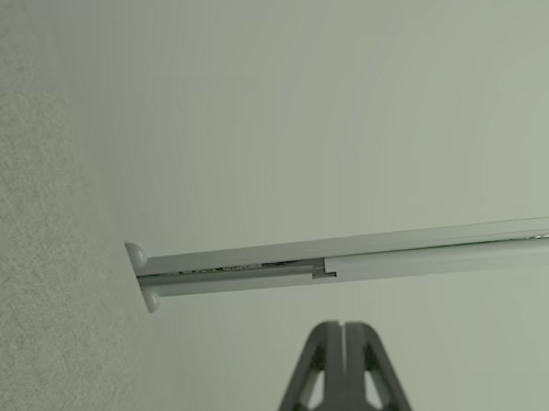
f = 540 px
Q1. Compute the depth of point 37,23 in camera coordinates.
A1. Its depth is about 32.4 cm.

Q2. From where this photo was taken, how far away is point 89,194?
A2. 33.9 cm or so.

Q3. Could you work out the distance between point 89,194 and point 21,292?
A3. That's roughly 10.0 cm.

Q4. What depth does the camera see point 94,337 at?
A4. Depth: 30.8 cm.

